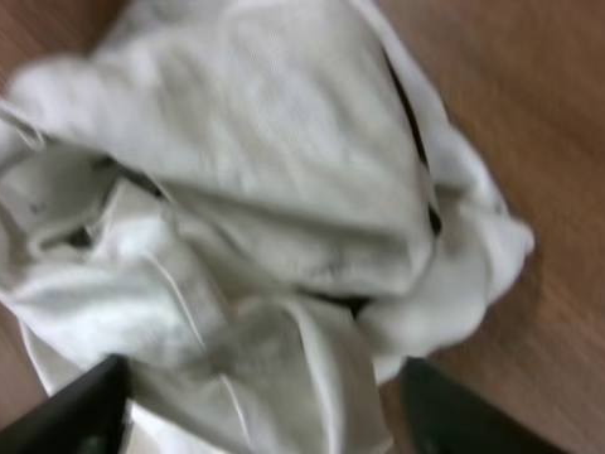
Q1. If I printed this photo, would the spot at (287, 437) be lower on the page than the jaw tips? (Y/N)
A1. Y.

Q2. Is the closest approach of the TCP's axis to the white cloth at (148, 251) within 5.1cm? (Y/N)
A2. Y

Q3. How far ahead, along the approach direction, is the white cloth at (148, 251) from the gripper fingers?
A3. Around 2.6cm forward.

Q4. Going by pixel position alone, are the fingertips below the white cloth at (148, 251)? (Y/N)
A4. Y.

